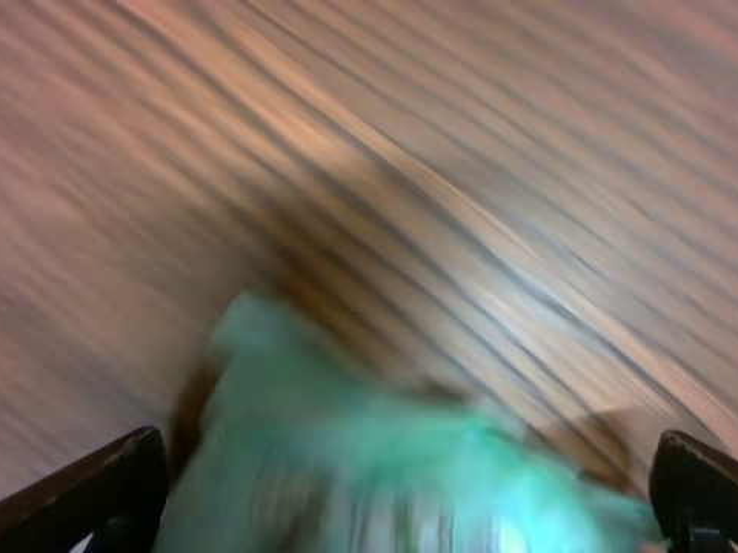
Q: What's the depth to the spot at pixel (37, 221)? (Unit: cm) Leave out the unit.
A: 10.9
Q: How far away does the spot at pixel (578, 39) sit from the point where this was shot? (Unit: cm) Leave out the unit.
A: 11.0
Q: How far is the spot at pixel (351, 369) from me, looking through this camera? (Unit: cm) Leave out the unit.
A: 10.6
